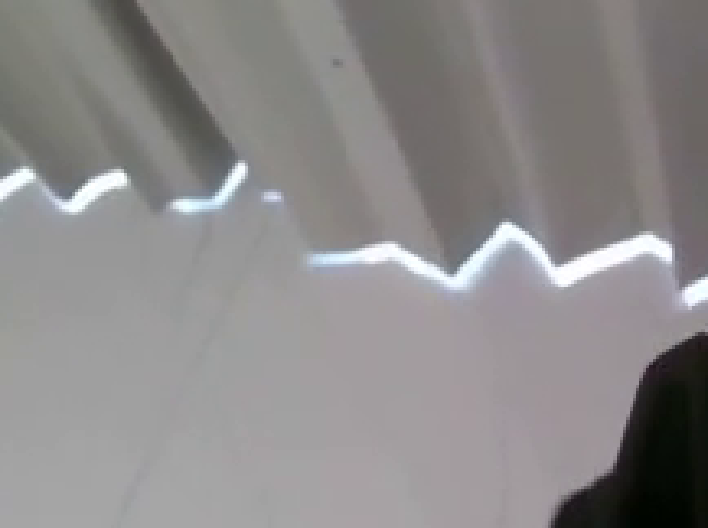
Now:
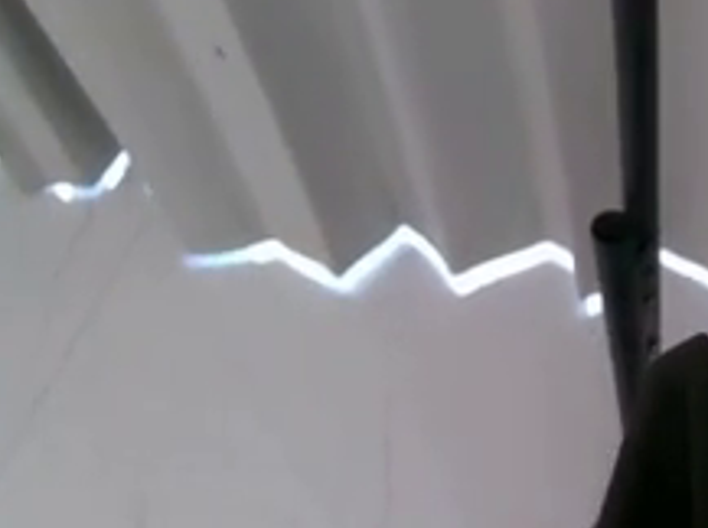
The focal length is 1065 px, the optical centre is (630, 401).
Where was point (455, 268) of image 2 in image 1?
[557, 261]
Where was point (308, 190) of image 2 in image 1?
[420, 190]
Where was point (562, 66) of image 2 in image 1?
[656, 56]
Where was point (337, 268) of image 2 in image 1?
[449, 266]
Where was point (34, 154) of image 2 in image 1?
[161, 171]
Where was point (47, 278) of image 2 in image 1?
[172, 294]
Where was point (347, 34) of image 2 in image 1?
[446, 39]
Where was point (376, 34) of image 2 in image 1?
[474, 37]
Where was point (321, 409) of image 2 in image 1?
[437, 403]
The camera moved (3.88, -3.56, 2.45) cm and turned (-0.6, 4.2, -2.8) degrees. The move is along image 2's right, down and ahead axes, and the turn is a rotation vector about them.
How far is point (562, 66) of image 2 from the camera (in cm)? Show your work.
In image 1: (656, 56)
Lens distortion: small
With the camera's turn undone = (656, 56) rotated by (0.6, -4.2, 2.8) degrees = (595, 43)
Shift in x = 595 − 562 = 33 px
Pixels from centre = 595 − 630 = -35 px
Depth = (focal length × move right − pixels from centre × move ahead) ÷ shift = (1065 × 3.88 − (-35) × 2.45) ÷ 33 = (4132.2 − (-85.75)) ÷ 33 = 4217.95 ÷ 33 = 127.8 cm
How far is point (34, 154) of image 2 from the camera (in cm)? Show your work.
In image 1: (161, 171)
Lens distortion: too large to triangulate
Estimated depth ≈ 150.6 cm
